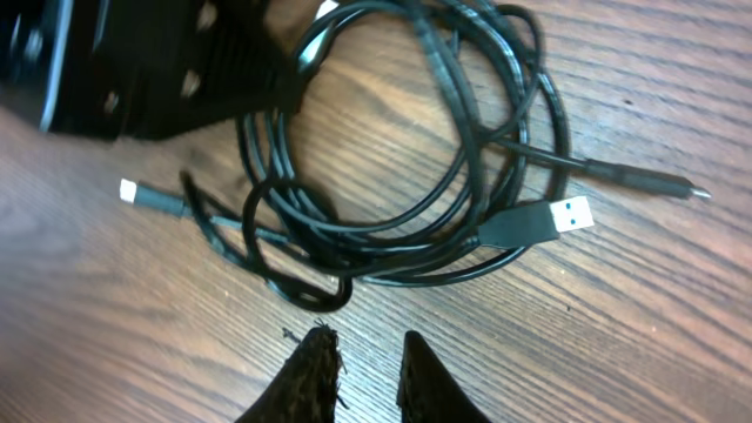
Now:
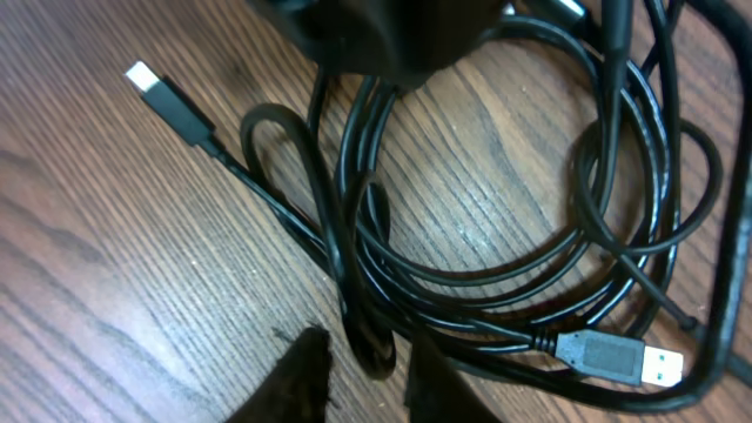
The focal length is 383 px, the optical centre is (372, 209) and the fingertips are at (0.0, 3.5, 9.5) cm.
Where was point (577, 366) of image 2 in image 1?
[501, 246]
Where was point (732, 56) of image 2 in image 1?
out of view
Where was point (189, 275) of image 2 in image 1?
[228, 303]
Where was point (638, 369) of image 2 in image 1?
[552, 224]
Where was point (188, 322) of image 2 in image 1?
[242, 336]
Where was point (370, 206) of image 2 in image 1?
[310, 199]
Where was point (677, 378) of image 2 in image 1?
[589, 216]
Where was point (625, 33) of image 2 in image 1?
out of view
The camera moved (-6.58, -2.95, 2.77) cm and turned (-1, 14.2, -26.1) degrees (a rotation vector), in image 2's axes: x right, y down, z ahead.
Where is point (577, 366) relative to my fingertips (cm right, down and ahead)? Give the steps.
Match in image 1: (501, 246)
Lens distortion: small
Corrected for the turn = (501, 246) rotated by (1, -14.2, 26.1) degrees = (378, 268)
Shift in x = 378 − 577 = -199 px
Pixels from centre = 378 − 372 = 6 px
Depth = (focal length × move right − pixels from centre × move ahead) ÷ shift = (383 × (-6.58) − 6 × 2.77) ÷ (-199) = (-2520.14 − 16.62) ÷ (-199) = -2536.76 ÷ (-199) = 12.7 cm
Right of the camera = (x − centre x) × depth ÷ focal length = (577 − 372) × 12.7 ÷ 383 = 6.8 cm
Down from the camera = (y − centre y) × depth ÷ focal length = (366 − 209) × 12.7 ÷ 383 = 5.2 cm
From the fingertips = (right, down, depth) − fingertips = (6.8, 5.2, 12.7) − (0.0, 3.5, 9.5) = (6.8, 1.7, 3.2) cm
Between the fingers? no
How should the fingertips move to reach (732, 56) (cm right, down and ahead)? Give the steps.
Match in image 1: out of view, so can't triangulate
Depth by eye ≈ 14.7 cm
Right of the camera ≈ 14.0 cm
Down from the camera ≈ -5.9 cm
From the fingertips = (right, down, depth) − fingertips = (14.0, -5.9, 14.7) − (0.0, 3.5, 9.5) = (14.0, -9.4, 5.2) cm
Between the fingers? no
